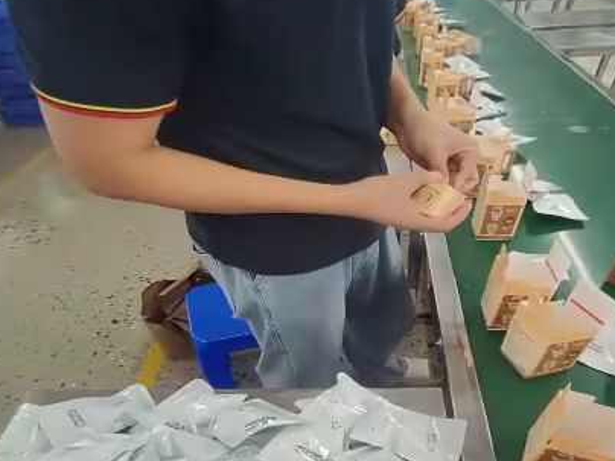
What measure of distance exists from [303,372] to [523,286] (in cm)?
45.6

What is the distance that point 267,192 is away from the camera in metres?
0.566

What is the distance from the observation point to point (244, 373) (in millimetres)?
1577

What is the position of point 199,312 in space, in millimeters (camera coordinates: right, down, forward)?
(-289, 290, 1279)

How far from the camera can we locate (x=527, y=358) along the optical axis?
599mm

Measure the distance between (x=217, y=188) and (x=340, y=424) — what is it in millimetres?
386

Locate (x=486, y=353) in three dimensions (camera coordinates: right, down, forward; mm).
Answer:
(278, 248, 696)

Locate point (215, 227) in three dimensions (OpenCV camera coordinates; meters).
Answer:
(-0.124, 0.000, 0.690)

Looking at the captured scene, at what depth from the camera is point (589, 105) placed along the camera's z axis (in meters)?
1.591

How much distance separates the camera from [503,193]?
913 mm

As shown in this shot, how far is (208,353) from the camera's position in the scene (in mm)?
1157

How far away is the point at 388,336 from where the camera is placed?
1.156 meters

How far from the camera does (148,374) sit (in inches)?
64.76

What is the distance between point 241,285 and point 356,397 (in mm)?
286

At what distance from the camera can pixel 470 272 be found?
3.353 feet
